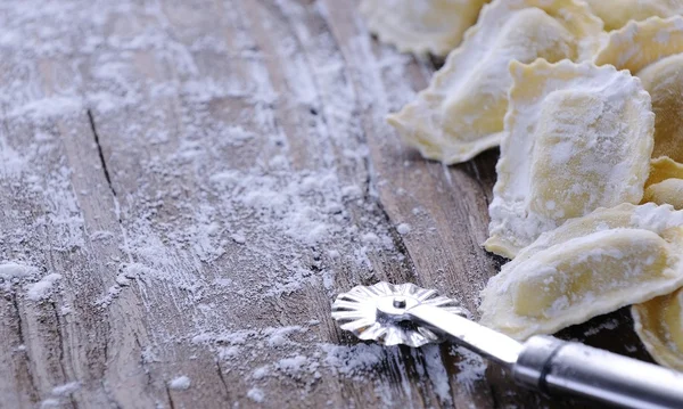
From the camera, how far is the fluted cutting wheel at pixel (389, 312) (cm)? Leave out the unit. 34.9
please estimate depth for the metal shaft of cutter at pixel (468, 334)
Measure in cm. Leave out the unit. 33.6
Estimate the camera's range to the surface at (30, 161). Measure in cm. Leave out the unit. 42.8
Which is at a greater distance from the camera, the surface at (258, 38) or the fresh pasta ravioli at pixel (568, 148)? surface at (258, 38)
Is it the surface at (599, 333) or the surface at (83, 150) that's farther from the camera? surface at (83, 150)
